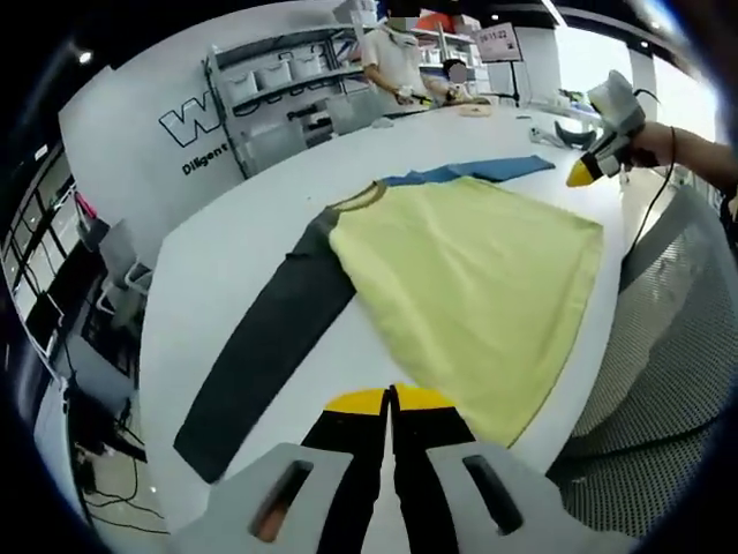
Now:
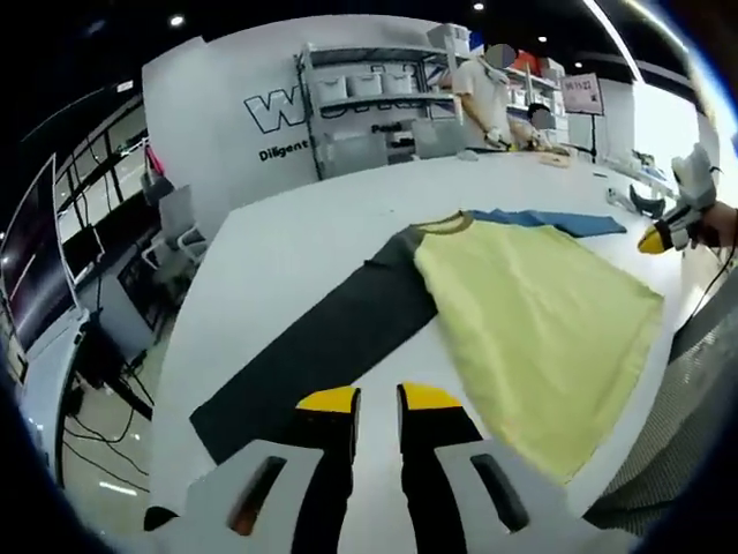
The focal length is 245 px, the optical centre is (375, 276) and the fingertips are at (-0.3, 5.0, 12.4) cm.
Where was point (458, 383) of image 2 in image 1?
[387, 355]
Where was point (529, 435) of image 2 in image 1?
[466, 396]
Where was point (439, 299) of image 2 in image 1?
[355, 276]
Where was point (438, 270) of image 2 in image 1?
[352, 248]
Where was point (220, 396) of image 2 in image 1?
[191, 417]
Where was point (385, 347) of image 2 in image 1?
[314, 336]
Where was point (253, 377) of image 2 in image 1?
[213, 392]
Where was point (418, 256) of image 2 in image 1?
[332, 238]
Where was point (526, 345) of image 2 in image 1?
[450, 305]
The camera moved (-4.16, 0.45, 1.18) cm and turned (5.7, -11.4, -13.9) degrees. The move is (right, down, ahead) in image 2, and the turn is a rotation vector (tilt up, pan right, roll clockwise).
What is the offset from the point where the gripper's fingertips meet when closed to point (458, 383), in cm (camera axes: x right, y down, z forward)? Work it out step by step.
In image 1: (387, 355)
Lens distortion: too large to triangulate
Depth by eye ≈ 19.1 cm
Right of the camera ≈ 7.3 cm
Down from the camera ≈ 9.4 cm
From the fingertips = (right, down, depth) - fingertips = (7.3, 9.4, 19.1) - (-0.3, 5.0, 12.4) = (7.6, 4.4, 6.7) cm
Would closing now pinch that exact spot? no
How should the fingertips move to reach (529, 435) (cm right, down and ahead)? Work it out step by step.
In image 1: (466, 396)
Lens distortion: too large to triangulate
Depth by eye ≈ 13.1 cm
Right of the camera ≈ 12.0 cm
Down from the camera ≈ 12.4 cm
From the fingertips = (right, down, depth) - fingertips = (12.0, 12.4, 13.1) - (-0.3, 5.0, 12.4) = (12.3, 7.4, 0.7) cm
Would closing now pinch that exact spot? no
